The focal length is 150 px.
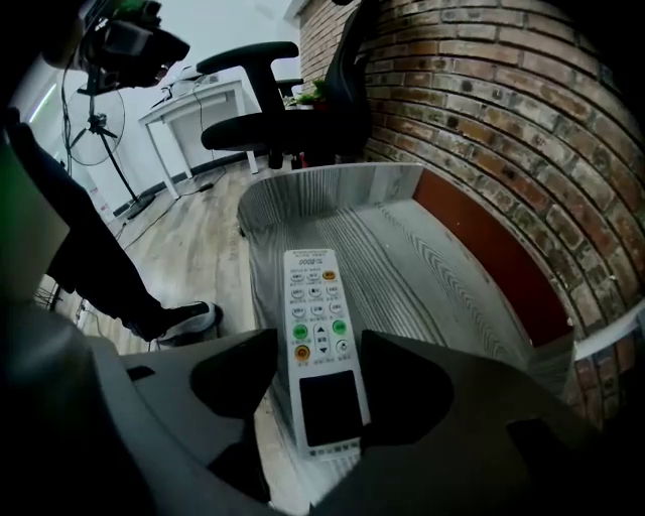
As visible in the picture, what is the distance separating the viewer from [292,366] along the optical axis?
0.274 ft

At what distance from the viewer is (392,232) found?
7.49 inches

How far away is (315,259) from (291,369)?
8.5 cm

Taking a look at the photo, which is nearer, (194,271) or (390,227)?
(390,227)

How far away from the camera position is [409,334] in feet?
0.37

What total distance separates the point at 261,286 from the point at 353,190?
172mm

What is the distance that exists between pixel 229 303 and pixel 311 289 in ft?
1.54

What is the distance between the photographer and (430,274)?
0.15m

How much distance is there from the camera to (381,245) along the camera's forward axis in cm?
17.6

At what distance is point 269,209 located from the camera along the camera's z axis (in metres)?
0.18

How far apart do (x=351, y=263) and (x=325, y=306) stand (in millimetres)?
67

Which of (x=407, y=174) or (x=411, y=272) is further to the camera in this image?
(x=407, y=174)

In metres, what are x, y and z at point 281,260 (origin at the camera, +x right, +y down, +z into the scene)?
(-0.041, 0.004, 0.164)

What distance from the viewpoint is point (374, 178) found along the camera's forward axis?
0.20 meters

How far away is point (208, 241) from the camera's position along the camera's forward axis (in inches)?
25.77

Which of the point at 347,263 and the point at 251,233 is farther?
the point at 251,233

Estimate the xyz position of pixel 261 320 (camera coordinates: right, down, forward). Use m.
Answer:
(-0.051, 0.057, 0.124)

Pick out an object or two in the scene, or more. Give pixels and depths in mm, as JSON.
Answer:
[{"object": "grey low tray", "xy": [424, 263], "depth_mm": 158}, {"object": "white remote", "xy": [320, 332], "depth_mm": 97}]
